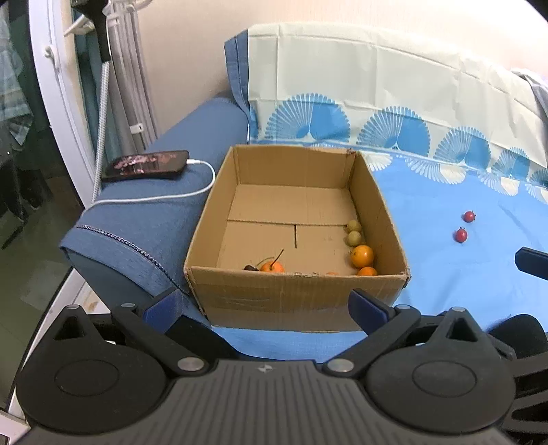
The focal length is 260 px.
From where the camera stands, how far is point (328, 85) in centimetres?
68.2

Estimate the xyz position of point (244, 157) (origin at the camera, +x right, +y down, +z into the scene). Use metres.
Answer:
(-0.051, -0.159, 0.554)

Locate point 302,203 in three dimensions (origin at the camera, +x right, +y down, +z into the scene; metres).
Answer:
(0.076, -0.055, 0.548)

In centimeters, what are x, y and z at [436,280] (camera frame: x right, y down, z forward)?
(32.8, 10.0, 40.8)

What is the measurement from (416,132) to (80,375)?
3.059ft

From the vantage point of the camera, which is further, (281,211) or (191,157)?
(281,211)

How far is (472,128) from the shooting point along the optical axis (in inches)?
25.21

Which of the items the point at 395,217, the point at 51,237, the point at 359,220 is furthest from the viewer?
the point at 51,237

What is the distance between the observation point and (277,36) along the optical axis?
62.2cm

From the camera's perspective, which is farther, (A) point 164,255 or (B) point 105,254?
(A) point 164,255

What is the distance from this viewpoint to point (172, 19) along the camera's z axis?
704 mm

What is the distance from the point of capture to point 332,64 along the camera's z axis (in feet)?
2.12

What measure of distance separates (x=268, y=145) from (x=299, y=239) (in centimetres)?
22.0

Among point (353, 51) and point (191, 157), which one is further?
point (353, 51)

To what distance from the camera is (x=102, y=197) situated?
34.5cm

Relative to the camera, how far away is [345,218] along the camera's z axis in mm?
505

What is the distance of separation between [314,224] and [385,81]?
553 mm

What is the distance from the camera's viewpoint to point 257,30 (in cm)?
62.3

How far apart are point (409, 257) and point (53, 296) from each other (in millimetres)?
1255

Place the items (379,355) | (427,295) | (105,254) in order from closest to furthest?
(379,355)
(105,254)
(427,295)

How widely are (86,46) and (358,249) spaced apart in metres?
1.03

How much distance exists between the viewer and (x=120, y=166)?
0.40m

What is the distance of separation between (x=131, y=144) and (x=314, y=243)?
762 mm
